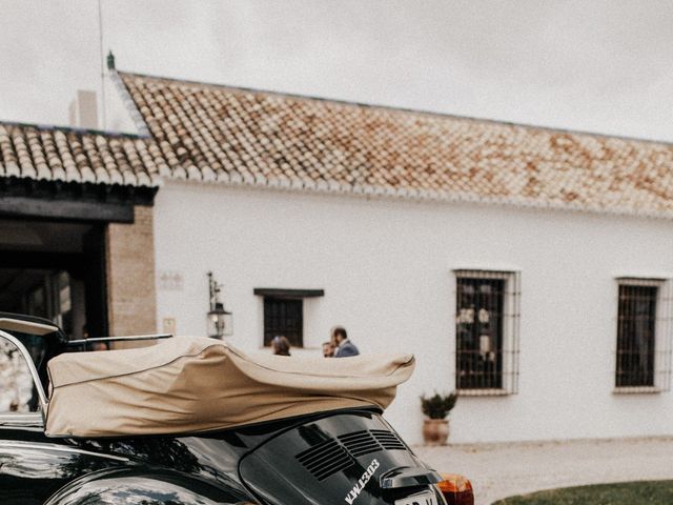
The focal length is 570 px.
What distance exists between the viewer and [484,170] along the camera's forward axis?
1058 centimetres

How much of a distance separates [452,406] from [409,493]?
7.34 meters

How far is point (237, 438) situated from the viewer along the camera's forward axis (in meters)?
2.13

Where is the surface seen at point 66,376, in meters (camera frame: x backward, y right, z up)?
(-2.31, -1.09, -0.50)

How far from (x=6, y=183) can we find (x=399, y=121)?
724cm

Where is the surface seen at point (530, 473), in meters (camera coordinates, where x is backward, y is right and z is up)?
(-7.46, 2.52, -2.88)

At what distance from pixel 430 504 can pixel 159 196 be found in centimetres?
684

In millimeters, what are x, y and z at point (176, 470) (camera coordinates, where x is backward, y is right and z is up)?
(-2033, -568, -772)

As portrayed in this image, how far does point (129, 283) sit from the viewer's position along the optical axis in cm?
808

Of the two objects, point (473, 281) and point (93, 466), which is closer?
point (93, 466)

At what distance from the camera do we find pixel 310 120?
424 inches

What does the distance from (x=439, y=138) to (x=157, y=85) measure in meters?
5.46

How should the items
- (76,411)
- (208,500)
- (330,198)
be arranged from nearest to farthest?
(208,500) < (76,411) < (330,198)

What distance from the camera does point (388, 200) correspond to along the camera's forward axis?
947cm

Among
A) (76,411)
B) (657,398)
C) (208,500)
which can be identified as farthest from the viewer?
(657,398)

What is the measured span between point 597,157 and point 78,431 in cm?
1212

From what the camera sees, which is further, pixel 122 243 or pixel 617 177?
pixel 617 177

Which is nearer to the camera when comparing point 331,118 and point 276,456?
point 276,456

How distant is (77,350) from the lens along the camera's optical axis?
340 centimetres

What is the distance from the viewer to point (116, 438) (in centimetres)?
218

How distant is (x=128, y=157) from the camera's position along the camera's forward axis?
27.1 feet

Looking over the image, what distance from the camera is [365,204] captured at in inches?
368

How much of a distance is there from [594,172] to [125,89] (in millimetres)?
8998
